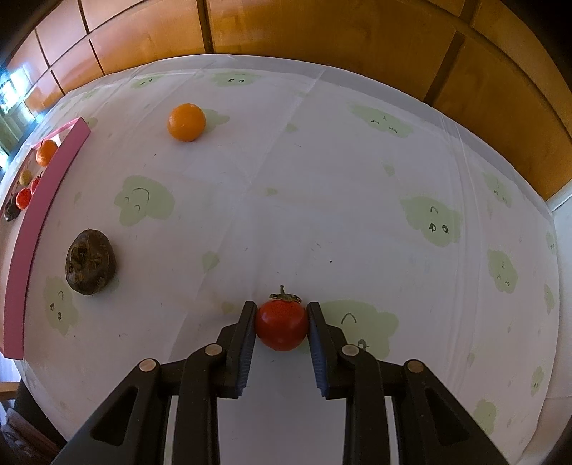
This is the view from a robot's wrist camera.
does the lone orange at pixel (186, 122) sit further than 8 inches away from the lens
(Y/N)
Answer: N.
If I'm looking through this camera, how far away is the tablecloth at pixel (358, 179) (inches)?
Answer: 6
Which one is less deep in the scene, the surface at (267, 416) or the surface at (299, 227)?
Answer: surface at (267, 416)
